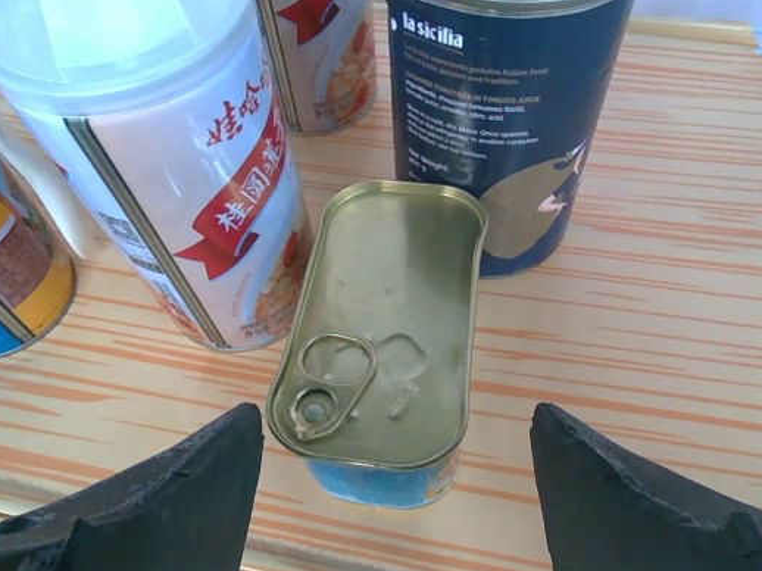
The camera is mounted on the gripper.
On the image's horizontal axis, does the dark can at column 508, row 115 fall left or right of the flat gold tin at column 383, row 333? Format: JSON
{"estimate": "right"}

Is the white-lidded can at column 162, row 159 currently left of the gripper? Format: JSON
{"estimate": true}

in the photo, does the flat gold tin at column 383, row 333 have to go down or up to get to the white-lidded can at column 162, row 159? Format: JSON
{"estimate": "up"}

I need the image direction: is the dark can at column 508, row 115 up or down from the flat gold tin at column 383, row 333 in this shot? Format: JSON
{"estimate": "up"}

